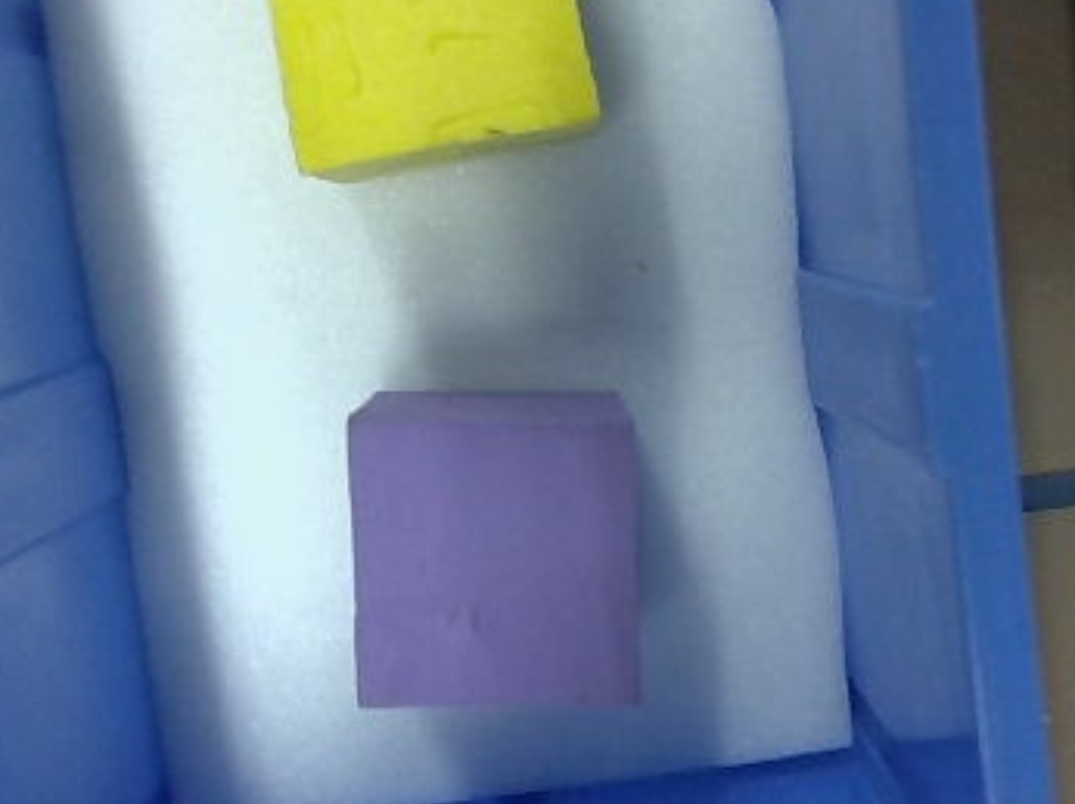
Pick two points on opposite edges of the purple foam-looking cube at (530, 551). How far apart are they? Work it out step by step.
Actual size ~ 5.7 cm
Endpoints: (355, 551), (638, 551)
Apparent size = 638 - 355 = 283 px
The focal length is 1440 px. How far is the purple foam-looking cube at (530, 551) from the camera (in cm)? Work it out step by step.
Depth = focal length * actual size / apparent size = 1440 * 5.7 / 283 = 29.0 cm
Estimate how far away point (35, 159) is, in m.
0.326
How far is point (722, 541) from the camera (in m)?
0.350
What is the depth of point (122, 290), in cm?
34.5
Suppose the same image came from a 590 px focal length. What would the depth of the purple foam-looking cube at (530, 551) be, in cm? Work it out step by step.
Depth = focal length * actual size / apparent size = 590 * 5.7 / 283 = 11.9 cm
